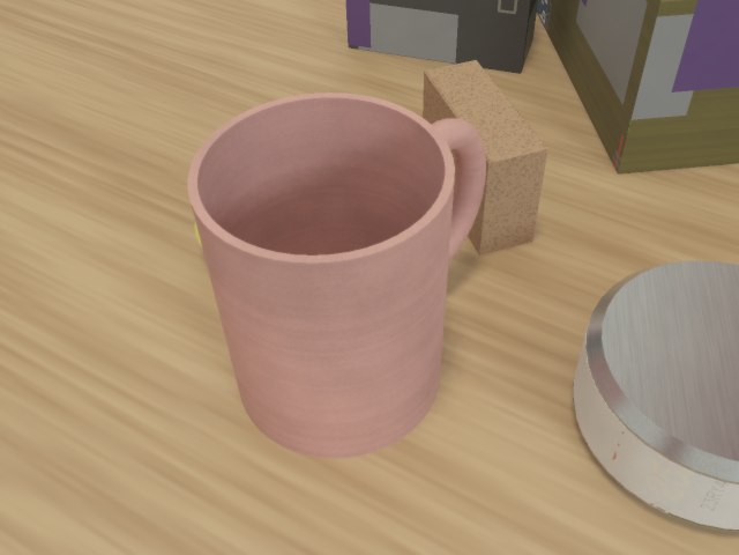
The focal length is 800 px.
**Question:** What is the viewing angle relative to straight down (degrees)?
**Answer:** 44 degrees

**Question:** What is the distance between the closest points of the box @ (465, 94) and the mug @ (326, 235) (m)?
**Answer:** 0.007 m

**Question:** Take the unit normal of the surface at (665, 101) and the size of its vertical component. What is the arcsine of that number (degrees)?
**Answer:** 0 degrees

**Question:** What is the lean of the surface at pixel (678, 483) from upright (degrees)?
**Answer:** 0 degrees

